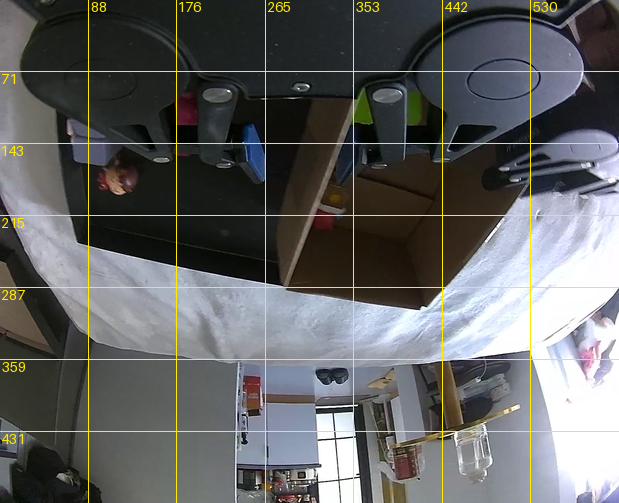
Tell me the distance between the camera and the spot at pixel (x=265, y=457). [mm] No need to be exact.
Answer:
2044 millimeters
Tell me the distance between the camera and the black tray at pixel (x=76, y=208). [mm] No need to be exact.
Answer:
248 millimeters
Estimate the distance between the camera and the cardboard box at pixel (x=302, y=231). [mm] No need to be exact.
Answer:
193 millimeters
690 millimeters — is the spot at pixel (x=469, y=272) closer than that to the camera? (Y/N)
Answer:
Y
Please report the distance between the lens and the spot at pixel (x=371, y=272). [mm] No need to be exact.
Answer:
274 millimeters
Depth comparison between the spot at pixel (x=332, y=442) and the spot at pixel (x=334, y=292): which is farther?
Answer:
The spot at pixel (x=332, y=442)
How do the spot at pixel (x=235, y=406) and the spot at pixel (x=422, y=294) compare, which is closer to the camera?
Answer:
The spot at pixel (x=422, y=294)
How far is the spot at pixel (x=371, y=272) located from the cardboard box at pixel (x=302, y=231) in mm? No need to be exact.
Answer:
111 millimeters
